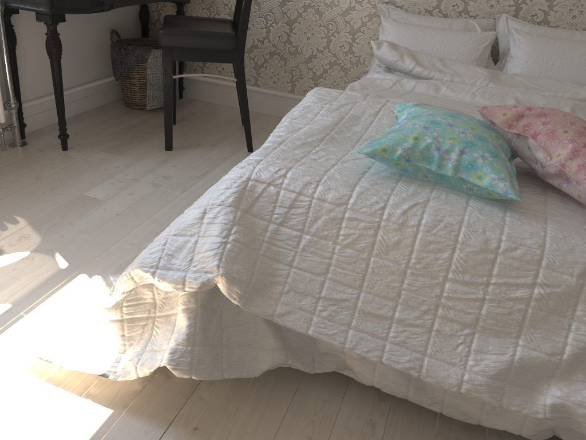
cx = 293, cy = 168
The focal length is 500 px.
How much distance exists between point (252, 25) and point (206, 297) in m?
2.14

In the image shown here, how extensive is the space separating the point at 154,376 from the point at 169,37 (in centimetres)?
149

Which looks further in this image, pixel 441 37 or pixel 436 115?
pixel 441 37

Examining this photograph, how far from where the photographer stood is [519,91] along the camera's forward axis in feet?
6.49

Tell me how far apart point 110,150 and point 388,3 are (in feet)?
5.25

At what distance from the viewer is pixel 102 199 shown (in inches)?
78.7

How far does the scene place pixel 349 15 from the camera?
274 centimetres

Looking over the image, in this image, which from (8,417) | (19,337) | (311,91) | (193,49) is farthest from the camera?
(193,49)

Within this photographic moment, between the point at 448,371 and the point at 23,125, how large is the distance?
2226 millimetres

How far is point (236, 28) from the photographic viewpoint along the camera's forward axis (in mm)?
2664

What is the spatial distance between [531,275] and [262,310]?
0.55 metres

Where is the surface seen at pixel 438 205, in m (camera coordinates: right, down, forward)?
(0.32, 0.08, 1.11)

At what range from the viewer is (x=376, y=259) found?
1099 mm

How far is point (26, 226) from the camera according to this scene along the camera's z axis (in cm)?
178

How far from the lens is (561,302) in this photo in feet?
3.23

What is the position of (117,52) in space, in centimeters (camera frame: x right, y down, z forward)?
(-97, -64, 279)

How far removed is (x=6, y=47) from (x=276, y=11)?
1.39 m

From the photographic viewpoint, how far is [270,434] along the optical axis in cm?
112

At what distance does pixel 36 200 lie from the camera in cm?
195

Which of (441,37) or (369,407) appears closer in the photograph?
(369,407)

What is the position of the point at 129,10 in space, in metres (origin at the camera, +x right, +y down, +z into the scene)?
(-0.99, -0.96, 3.07)

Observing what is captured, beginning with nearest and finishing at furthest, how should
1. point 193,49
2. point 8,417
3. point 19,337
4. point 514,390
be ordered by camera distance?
1. point 514,390
2. point 8,417
3. point 19,337
4. point 193,49

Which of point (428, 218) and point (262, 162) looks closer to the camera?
point (428, 218)
